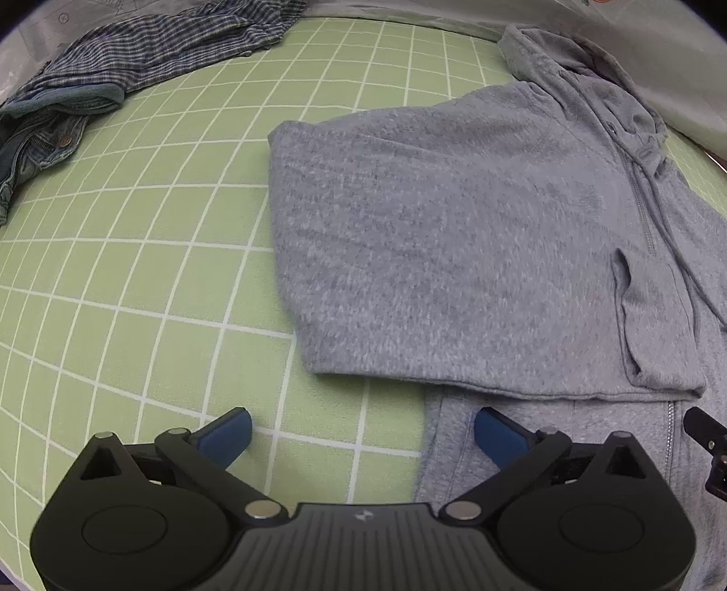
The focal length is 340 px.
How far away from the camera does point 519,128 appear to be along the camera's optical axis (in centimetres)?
20.3

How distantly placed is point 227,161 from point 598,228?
0.852ft

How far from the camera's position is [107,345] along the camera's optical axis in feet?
0.521

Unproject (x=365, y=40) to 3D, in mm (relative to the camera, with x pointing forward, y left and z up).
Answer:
(277, -3, 326)

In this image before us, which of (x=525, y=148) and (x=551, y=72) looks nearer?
(x=525, y=148)

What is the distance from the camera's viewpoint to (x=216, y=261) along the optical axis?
17.7 cm

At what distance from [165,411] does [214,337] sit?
47 millimetres

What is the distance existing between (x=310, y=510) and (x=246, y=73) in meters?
0.359

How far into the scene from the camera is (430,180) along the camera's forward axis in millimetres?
172

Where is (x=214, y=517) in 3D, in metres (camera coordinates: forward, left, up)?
(0.055, 0.029, -0.036)

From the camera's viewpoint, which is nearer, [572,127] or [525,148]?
[525,148]

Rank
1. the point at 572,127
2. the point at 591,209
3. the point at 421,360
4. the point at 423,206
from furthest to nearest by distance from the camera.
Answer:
the point at 572,127 > the point at 591,209 > the point at 423,206 > the point at 421,360

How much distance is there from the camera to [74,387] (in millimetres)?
149

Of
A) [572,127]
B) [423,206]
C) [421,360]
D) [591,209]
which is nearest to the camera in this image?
[421,360]

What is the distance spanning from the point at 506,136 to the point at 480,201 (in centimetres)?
8.3

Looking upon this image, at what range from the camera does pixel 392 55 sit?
265mm

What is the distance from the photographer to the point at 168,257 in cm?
17.8

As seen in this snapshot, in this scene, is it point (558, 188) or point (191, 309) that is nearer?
point (191, 309)

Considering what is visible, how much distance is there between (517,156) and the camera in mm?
197

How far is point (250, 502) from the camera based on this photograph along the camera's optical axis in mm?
63

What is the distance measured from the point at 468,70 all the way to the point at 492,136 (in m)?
0.149

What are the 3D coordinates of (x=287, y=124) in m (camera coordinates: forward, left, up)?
(0.173, 0.046, 0.125)

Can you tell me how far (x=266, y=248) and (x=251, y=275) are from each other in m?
0.018
